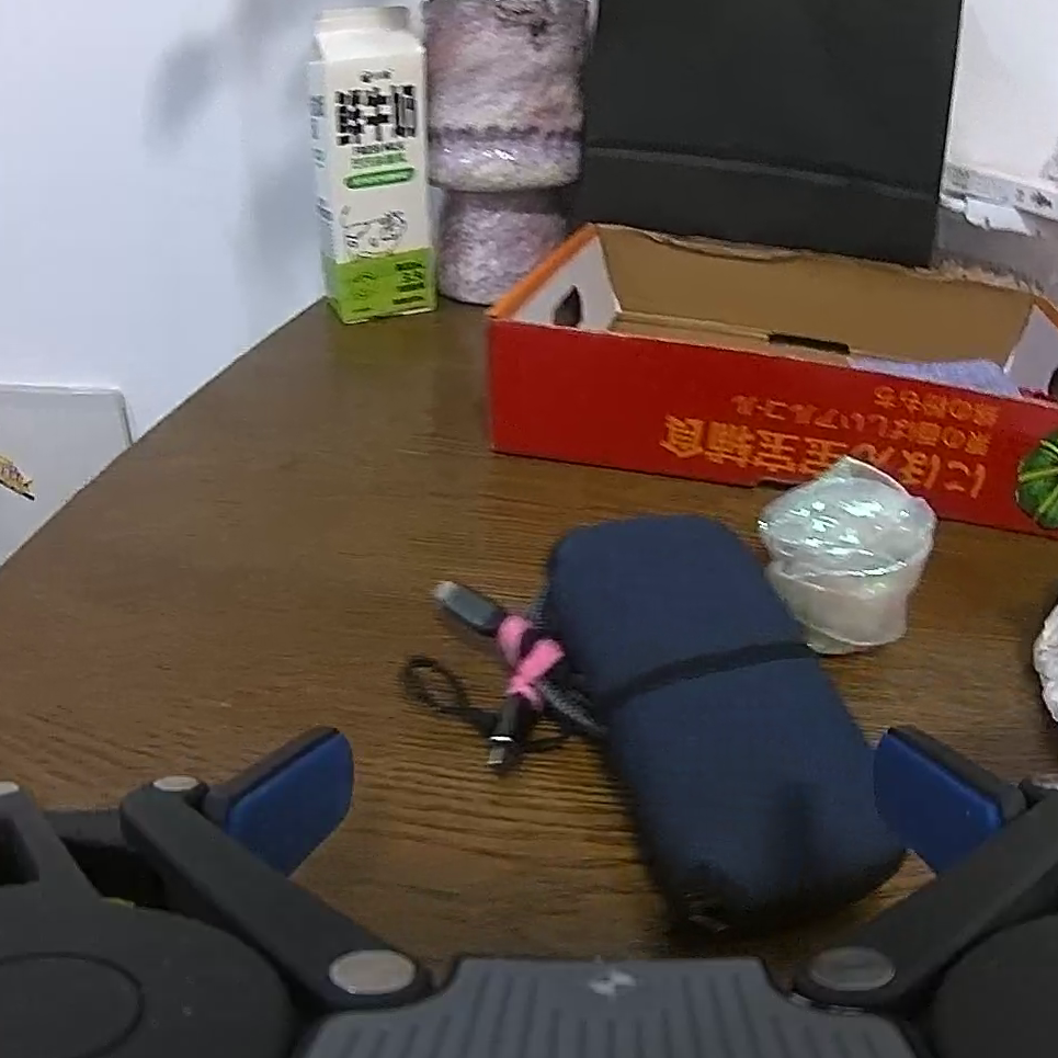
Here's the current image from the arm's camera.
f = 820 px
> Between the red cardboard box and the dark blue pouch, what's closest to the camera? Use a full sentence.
Of the red cardboard box and the dark blue pouch, the lower depth value goes to the dark blue pouch.
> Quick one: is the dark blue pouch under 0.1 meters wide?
yes
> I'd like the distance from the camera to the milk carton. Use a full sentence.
The distance from the camera to the milk carton is 0.478 meters.
